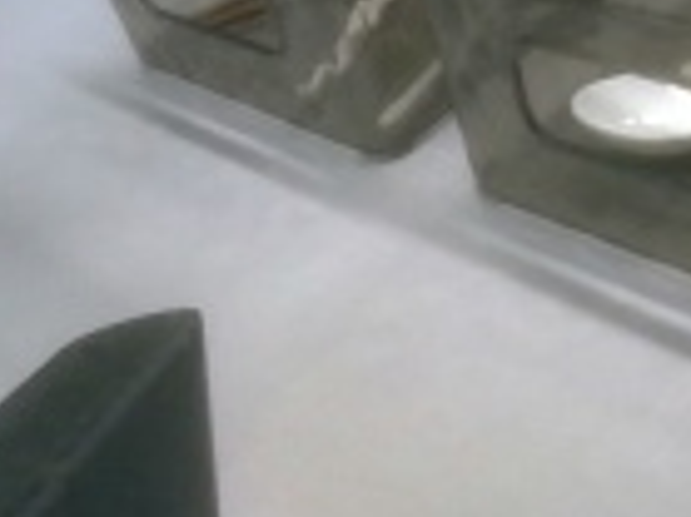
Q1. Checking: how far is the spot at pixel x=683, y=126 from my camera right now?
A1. Approximately 11.3 in

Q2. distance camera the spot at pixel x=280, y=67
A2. Approximately 14.0 in

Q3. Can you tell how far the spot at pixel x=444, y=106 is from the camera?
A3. Approximately 13.8 in

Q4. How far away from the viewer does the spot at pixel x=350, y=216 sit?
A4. Approximately 13.1 in

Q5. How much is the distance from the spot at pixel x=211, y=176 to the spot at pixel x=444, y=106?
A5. Approximately 3.2 in

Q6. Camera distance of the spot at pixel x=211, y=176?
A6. Approximately 14.6 in

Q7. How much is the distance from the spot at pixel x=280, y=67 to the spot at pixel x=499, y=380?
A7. Approximately 5.6 in

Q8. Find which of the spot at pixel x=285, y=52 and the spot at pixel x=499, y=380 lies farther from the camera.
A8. The spot at pixel x=285, y=52

